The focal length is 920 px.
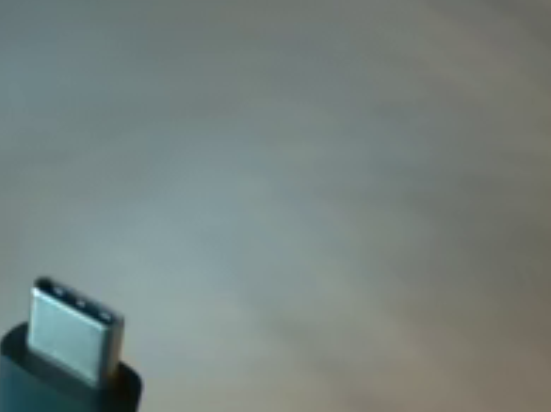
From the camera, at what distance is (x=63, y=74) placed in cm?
18.0

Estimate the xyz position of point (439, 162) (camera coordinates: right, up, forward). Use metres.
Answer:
(0.022, 0.006, 0.140)

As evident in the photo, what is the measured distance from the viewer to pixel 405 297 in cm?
14.6

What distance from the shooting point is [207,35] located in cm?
15.9

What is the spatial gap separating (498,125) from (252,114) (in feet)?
0.131

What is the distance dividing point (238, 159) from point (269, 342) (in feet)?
0.106

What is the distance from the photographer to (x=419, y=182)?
14.2cm

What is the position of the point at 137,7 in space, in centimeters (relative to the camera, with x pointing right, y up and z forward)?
(-2.5, 3.6, 16.6)

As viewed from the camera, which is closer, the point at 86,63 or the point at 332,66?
the point at 332,66

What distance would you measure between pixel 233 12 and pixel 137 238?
4.7 centimetres

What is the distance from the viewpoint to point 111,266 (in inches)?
7.15

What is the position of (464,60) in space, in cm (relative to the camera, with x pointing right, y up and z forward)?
(2.4, 2.0, 13.5)

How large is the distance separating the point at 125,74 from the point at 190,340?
0.051 meters

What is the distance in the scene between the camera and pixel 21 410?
0.267 ft

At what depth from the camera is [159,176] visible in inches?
6.69

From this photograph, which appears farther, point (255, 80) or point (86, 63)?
point (86, 63)

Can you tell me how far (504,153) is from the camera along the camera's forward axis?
0.442 ft

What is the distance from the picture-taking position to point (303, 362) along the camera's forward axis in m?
0.159

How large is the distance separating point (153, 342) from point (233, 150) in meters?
0.044

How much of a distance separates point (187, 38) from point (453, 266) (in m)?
0.059
